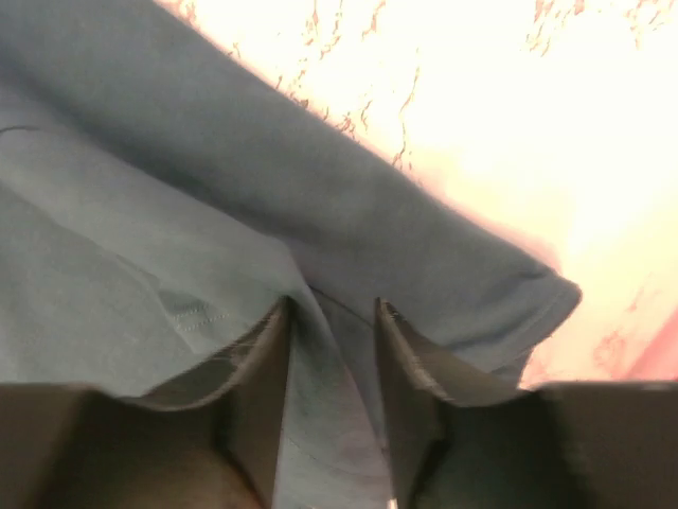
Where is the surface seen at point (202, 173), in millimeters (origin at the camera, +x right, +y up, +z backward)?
(-54, 33, -168)

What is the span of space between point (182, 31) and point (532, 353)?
0.213 metres

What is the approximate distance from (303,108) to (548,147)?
0.364 feet

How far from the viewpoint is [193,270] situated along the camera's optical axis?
0.167m

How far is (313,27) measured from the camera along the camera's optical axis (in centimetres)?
16.6

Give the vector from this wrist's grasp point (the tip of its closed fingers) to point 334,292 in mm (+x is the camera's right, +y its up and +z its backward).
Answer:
(1, 5, -32)

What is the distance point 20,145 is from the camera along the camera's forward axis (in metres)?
0.151

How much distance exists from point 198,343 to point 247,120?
9.7 centimetres

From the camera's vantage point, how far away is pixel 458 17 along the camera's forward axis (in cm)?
17.1

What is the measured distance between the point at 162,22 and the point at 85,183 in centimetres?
6.9

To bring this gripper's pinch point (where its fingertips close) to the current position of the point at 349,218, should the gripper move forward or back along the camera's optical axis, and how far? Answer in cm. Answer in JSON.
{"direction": "forward", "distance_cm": 2.4}

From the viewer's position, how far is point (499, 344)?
0.181 metres

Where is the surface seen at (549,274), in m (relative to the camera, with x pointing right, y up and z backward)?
(0.091, -0.008, -0.176)

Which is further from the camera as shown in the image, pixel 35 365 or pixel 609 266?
pixel 609 266

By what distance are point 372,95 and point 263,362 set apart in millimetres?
125

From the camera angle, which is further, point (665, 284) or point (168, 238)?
point (665, 284)

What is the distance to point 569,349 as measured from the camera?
0.207m

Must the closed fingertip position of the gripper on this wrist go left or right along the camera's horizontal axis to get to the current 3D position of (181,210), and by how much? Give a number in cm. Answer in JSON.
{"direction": "left", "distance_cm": 5.9}

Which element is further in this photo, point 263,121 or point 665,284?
point 665,284

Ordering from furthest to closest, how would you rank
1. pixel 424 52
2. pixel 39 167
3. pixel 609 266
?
pixel 609 266
pixel 424 52
pixel 39 167

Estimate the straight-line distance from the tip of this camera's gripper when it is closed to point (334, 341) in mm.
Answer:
41

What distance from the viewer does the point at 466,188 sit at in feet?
0.608

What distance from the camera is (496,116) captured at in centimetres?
18.1

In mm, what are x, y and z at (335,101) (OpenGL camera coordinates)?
(-1, 64, -172)

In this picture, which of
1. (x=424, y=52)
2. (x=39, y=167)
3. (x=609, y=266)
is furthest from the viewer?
(x=609, y=266)

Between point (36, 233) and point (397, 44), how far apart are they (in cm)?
16.9

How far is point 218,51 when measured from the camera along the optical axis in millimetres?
163
